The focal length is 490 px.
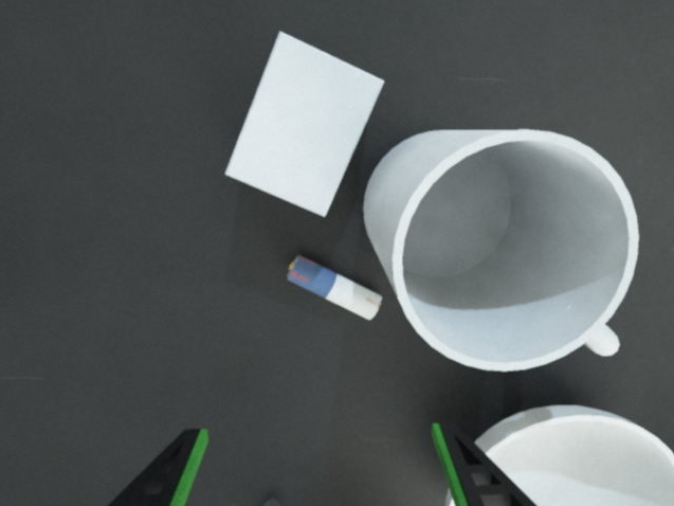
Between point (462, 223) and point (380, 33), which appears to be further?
point (462, 223)

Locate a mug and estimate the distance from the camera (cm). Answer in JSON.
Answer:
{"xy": [504, 244], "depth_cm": 25.5}

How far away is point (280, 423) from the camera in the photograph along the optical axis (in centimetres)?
28.7

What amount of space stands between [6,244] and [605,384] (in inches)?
13.50

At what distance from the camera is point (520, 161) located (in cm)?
21.7

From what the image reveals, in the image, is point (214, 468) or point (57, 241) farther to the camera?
point (214, 468)

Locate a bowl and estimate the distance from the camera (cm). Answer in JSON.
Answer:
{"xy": [581, 458], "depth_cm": 29.5}

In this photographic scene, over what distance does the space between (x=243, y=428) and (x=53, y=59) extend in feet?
0.715

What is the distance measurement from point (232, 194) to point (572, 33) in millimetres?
188

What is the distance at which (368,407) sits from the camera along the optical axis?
0.287 m

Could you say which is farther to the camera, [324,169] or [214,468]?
[214,468]

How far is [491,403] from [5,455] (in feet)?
0.938

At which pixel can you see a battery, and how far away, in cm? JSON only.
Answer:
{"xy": [333, 287], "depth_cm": 25.3}

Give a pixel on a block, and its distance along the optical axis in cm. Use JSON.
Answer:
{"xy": [303, 125], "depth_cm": 20.3}

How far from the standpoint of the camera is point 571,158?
0.530 ft

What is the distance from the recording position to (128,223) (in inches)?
10.05

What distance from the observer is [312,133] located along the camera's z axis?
0.204 m

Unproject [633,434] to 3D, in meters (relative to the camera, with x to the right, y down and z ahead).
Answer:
(0.159, 0.098, 0.263)

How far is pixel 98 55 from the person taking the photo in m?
0.235

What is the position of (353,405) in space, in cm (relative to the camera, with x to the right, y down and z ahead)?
(1.0, 8.9, 28.6)

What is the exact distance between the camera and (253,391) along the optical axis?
281 millimetres
